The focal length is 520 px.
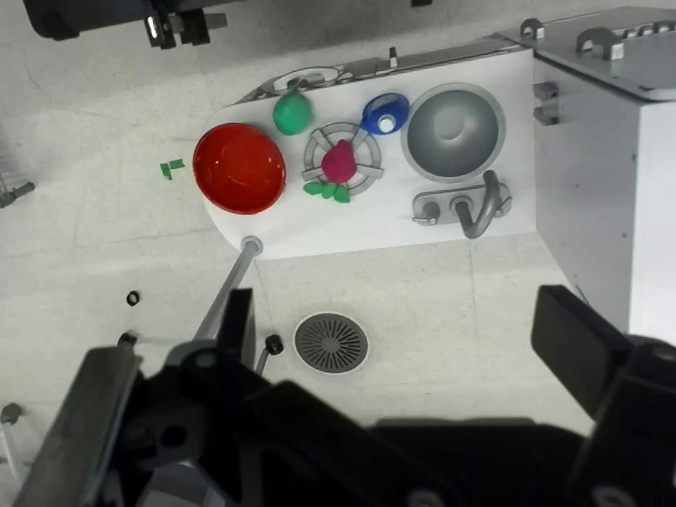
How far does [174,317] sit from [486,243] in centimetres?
100.0

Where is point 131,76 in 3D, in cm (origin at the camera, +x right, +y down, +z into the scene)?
(-54.8, -47.0, 133.9)

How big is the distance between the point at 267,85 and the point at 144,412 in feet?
3.356

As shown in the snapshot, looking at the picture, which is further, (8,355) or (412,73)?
(8,355)

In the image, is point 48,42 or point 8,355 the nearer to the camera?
point 48,42

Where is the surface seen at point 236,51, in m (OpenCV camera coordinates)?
(-0.253, -0.506, 1.279)

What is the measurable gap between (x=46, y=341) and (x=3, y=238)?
41.1 cm

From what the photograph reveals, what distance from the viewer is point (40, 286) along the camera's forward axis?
5.561ft

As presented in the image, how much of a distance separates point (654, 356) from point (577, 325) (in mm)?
22

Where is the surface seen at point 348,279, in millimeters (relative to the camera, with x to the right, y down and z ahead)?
(27, 73, 1472)

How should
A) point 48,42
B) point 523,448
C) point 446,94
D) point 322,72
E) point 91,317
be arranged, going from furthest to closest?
1. point 91,317
2. point 48,42
3. point 322,72
4. point 446,94
5. point 523,448

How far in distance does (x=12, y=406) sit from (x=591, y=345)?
2.341 metres

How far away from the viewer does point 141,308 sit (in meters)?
1.677

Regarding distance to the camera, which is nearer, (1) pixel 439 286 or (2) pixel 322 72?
(2) pixel 322 72

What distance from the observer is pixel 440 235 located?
931mm

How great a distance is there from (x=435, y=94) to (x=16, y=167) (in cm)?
130.3

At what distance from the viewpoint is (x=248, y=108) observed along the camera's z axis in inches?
34.52

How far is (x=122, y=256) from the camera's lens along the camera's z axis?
159.9cm

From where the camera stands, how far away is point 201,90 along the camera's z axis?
4.381 ft

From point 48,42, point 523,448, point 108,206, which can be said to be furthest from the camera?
point 108,206

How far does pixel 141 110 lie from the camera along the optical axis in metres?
1.378

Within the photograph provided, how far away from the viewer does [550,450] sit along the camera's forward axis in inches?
3.69

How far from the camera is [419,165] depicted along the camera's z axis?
868mm
